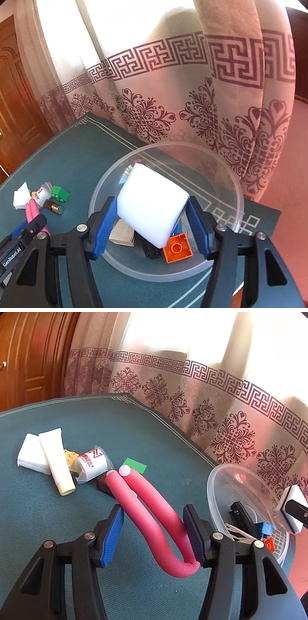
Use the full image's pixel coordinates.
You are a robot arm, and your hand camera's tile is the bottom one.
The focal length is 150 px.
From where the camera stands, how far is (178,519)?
0.109 m

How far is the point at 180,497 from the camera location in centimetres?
22.4

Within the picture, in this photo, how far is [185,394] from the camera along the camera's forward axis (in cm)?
36.0

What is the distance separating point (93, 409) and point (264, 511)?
534 millimetres

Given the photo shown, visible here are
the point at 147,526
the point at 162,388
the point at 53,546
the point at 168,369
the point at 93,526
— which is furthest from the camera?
the point at 162,388

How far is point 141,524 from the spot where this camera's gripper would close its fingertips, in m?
0.029

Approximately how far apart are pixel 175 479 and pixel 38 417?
15.11 inches

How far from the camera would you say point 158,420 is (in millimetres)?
421

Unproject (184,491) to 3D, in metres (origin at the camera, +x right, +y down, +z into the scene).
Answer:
(0.051, 0.042, 0.235)

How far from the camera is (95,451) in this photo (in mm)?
192

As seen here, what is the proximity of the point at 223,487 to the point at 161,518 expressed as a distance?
208 mm

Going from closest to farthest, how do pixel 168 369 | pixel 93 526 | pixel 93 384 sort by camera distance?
1. pixel 93 526
2. pixel 168 369
3. pixel 93 384

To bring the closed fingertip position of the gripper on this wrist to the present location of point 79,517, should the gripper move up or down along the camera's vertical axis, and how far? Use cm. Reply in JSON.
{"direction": "down", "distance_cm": 2.3}

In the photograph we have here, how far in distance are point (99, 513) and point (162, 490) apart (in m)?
0.103

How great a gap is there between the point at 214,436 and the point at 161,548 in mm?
309

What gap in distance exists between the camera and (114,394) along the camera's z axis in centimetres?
53.7

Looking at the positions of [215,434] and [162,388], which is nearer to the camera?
[215,434]

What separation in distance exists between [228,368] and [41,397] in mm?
1288

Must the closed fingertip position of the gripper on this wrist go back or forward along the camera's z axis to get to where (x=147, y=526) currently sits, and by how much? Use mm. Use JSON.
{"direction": "back", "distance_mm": 29}

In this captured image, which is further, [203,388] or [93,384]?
[93,384]

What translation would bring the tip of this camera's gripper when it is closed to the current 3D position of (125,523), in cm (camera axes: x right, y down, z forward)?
(-3.3, 3.2, 3.7)

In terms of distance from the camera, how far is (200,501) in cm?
22.8

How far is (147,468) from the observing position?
0.252m

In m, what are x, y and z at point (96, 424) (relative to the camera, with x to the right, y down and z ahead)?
(-0.136, -0.098, 0.316)

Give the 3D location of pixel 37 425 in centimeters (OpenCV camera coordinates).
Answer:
(-28.1, -10.0, 25.6)

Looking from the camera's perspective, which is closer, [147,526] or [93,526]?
[147,526]

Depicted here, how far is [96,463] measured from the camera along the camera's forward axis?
181mm
